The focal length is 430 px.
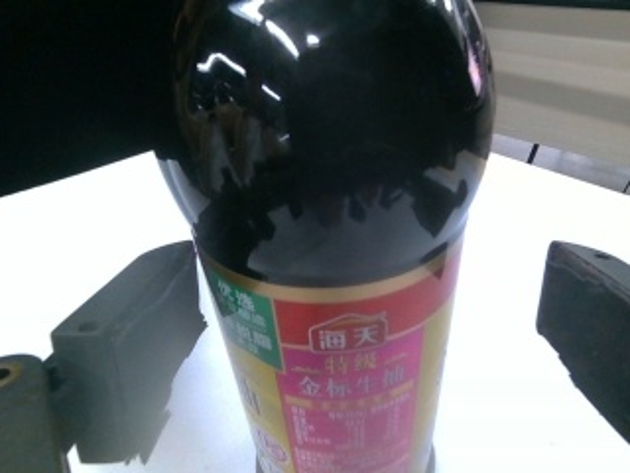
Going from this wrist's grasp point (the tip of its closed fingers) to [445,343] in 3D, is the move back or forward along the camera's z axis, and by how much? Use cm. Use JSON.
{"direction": "back", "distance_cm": 2.3}

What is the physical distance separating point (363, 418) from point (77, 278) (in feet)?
0.867

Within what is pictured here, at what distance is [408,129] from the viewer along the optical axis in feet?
0.208

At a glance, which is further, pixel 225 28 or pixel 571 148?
pixel 571 148

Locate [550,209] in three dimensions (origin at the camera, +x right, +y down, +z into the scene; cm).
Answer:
(19.7, -2.2, 35.0)

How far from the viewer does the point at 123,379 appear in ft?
0.208

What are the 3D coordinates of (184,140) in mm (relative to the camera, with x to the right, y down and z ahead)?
(-21, -16, 71)

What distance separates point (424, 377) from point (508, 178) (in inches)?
13.84

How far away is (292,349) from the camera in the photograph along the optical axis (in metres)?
0.085

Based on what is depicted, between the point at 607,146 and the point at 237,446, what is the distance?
139.2cm

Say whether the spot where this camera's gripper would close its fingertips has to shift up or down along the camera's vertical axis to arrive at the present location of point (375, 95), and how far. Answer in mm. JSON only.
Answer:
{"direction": "up", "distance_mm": 27}

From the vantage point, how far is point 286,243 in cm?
6.6

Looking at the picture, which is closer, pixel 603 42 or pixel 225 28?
pixel 225 28

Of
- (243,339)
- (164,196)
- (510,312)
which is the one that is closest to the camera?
(243,339)

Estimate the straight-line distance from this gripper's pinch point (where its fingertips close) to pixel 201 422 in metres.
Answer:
0.135

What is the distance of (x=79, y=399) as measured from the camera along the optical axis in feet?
0.202

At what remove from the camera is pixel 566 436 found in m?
0.178

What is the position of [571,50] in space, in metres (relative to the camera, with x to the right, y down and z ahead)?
(0.724, -0.524, 1.170)

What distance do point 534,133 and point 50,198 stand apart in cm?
137.9

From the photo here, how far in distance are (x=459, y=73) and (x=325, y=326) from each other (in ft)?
0.160

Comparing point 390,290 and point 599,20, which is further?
point 599,20

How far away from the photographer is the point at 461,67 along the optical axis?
6.6 cm

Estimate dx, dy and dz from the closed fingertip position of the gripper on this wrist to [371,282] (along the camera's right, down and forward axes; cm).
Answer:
(-0.3, 0.2, -3.7)

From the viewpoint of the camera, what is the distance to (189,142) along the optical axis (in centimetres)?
7.0

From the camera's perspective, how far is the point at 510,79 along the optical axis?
1328 millimetres

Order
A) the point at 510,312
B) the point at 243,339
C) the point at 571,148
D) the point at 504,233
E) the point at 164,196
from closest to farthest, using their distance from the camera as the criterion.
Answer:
the point at 243,339 < the point at 510,312 < the point at 504,233 < the point at 164,196 < the point at 571,148

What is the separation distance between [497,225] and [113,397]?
0.294 m
